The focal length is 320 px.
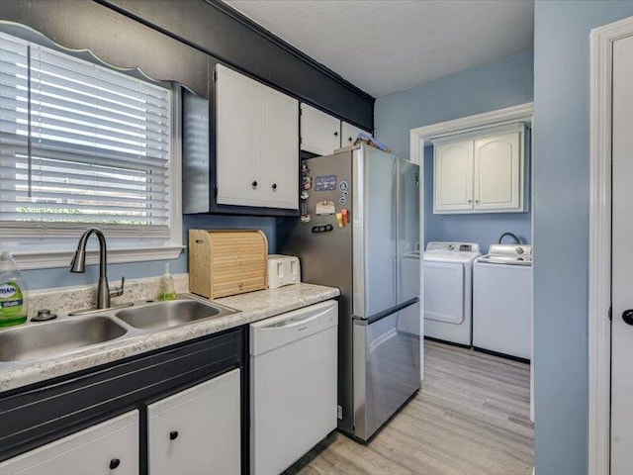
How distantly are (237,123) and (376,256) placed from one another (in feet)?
3.73

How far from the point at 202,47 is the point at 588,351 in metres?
2.34

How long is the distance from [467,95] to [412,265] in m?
1.43

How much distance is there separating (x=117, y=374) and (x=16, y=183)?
100cm

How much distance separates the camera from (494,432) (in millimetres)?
2037

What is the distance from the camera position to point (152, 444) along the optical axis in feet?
3.72

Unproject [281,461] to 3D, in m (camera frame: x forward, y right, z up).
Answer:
(1.57, -0.17, -1.11)

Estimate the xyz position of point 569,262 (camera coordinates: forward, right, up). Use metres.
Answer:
(1.39, 1.11, -0.11)

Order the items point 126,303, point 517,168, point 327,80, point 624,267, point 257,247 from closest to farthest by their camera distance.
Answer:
point 624,267
point 126,303
point 257,247
point 327,80
point 517,168

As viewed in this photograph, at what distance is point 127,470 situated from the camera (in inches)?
42.1

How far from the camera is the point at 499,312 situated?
317 centimetres

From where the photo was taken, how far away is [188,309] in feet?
5.64

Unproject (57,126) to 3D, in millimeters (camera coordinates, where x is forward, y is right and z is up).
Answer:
(1482, -1209, 520)

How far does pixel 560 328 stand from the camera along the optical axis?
55.9 inches

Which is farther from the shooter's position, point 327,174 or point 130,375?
point 327,174

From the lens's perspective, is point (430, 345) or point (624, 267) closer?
point (624, 267)

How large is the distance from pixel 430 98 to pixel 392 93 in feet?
1.25

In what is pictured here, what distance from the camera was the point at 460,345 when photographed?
3.50 metres

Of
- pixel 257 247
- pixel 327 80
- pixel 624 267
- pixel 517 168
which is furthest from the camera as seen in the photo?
pixel 517 168

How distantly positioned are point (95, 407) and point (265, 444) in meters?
0.80

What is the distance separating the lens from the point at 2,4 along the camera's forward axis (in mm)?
1164

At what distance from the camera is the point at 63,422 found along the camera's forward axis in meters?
0.95

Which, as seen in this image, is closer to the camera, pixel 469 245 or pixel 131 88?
pixel 131 88
